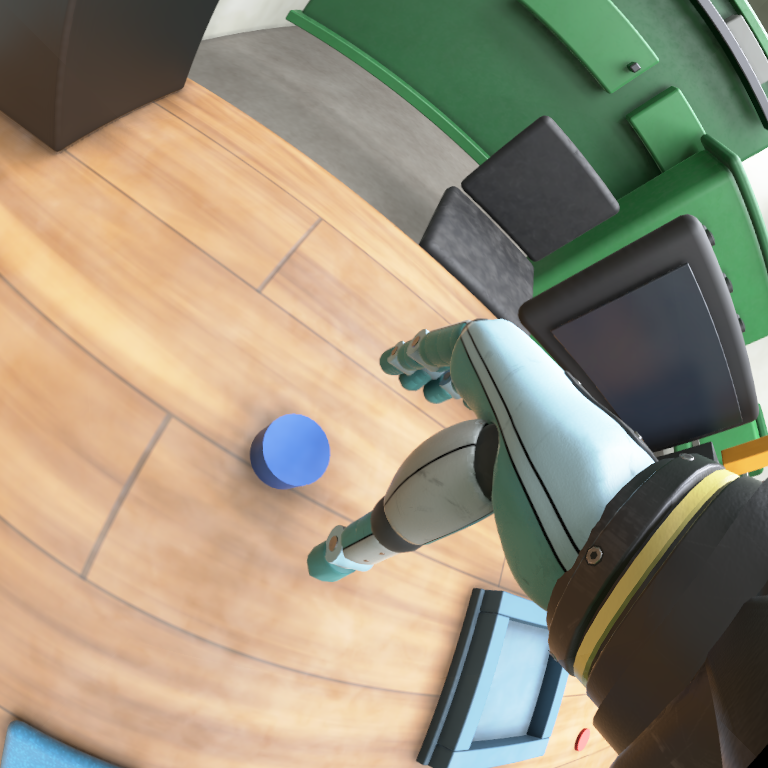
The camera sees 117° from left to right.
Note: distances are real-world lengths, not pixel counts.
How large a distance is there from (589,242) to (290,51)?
247.9 cm

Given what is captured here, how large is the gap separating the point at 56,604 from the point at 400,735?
0.897ft

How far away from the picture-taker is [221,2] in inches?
50.17

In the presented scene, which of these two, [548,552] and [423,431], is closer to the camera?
[548,552]

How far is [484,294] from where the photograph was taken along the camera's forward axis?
1.11 meters

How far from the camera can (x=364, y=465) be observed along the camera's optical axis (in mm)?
288

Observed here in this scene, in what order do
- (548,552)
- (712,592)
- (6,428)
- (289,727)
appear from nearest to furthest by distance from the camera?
1. (712,592)
2. (548,552)
3. (6,428)
4. (289,727)

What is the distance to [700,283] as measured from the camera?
0.25 meters

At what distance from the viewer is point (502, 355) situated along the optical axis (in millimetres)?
111

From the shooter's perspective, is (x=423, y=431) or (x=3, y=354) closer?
(x=3, y=354)

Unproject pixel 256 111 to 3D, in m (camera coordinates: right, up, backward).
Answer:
(-0.671, 1.435, -1.541)

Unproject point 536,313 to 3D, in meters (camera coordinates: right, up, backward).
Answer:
(0.156, 0.072, -0.359)

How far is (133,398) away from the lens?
0.662 ft

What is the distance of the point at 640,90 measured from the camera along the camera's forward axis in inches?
45.32

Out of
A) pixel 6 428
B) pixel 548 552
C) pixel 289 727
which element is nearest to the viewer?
pixel 548 552

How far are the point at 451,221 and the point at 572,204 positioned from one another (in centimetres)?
48.6

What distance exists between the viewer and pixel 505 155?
1103mm

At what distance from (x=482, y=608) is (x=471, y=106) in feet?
7.05

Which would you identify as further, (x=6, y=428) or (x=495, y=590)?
(x=495, y=590)

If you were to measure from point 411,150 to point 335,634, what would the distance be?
2.75 metres

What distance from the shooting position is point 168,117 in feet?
0.89

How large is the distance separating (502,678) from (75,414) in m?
0.42

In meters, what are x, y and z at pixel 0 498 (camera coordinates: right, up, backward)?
(-0.222, -0.066, -0.129)
